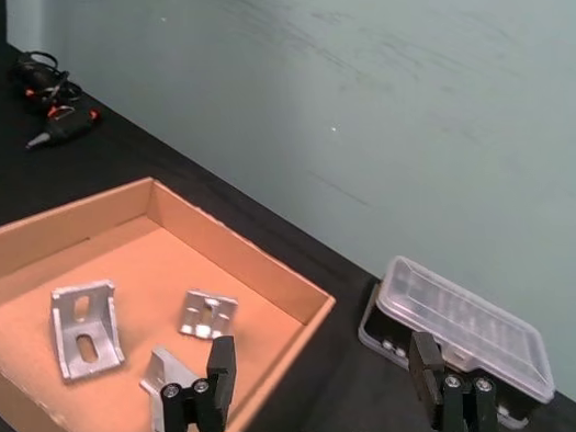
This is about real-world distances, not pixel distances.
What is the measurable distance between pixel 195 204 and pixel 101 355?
213mm

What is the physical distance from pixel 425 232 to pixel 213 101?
0.460 metres

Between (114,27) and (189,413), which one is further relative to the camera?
(114,27)

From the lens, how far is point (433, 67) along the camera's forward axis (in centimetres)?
62.6

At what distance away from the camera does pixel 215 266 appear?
388 mm

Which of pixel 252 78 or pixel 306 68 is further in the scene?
pixel 252 78

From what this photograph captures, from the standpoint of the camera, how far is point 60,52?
0.985m

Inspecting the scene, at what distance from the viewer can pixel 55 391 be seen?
0.247 m

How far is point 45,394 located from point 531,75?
63.9 centimetres

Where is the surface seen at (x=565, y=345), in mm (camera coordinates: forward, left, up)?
(664, -428, -200)

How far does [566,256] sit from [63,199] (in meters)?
0.655

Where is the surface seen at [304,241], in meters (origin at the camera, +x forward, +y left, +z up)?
(0.480, -0.018, -0.028)

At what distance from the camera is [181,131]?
88.7cm

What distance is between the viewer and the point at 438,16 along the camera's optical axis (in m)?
0.603

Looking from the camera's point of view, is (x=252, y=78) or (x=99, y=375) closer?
(x=99, y=375)

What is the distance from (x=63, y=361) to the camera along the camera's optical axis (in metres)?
0.254

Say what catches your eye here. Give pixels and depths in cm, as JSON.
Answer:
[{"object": "box", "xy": [248, 257], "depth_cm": 37.4}, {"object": "angle irons", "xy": [86, 328], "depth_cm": 28.4}]

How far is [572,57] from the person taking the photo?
0.546m
